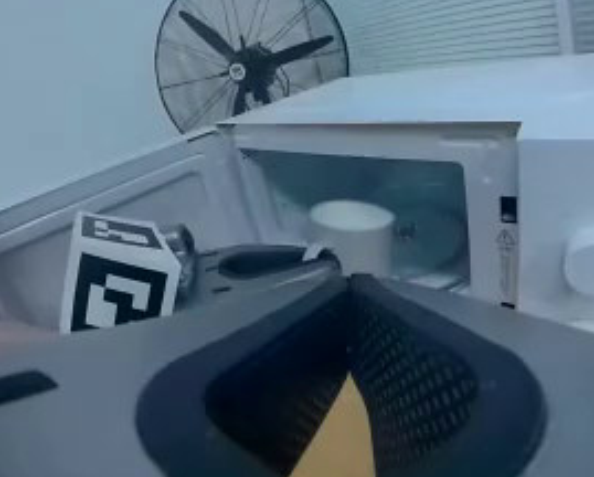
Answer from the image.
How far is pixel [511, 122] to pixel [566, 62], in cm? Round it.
About 22 centimeters, straight-line.

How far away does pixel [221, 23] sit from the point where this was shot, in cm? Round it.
103 centimeters or so.

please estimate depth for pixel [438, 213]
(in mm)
It's roughly 481 millimeters from the lens.

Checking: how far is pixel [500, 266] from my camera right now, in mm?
I'd estimate 246 millimeters.

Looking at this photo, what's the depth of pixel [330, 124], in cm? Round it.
Roughly 28 centimeters from the viewpoint.

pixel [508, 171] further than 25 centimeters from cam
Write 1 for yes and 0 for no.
0

